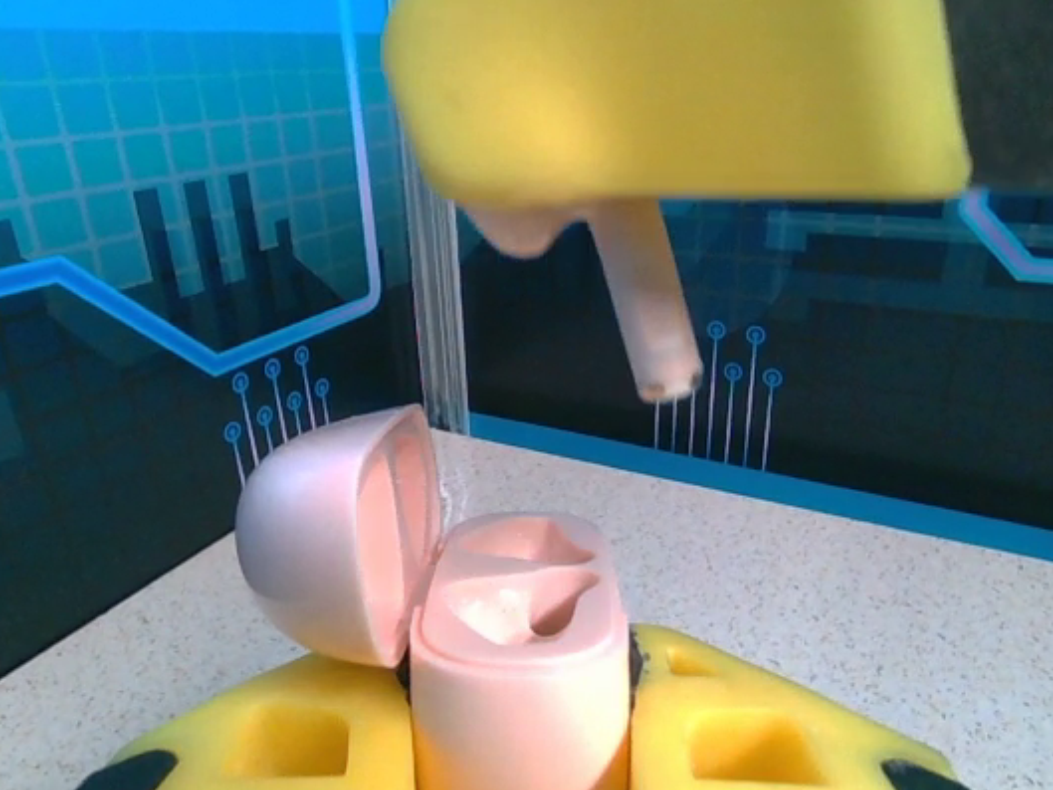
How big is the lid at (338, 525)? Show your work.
Real size ≈ 2.3 cm
Opposite edges: (327, 426), (354, 661)
Apparent size = √((354 − 327)² + (661 − 426)²) = 237 px
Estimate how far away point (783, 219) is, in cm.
66.2
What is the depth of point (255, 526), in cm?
7.1
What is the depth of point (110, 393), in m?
0.563
